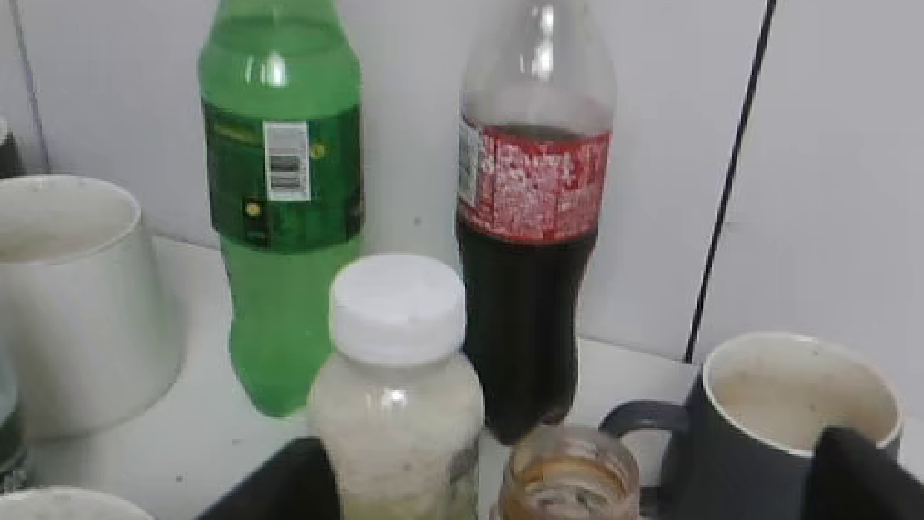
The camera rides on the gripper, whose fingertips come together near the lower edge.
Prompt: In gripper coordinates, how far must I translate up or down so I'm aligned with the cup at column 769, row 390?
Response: down 111 millimetres

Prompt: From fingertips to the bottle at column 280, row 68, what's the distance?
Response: 266 millimetres

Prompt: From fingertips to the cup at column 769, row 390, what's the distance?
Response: 269 millimetres

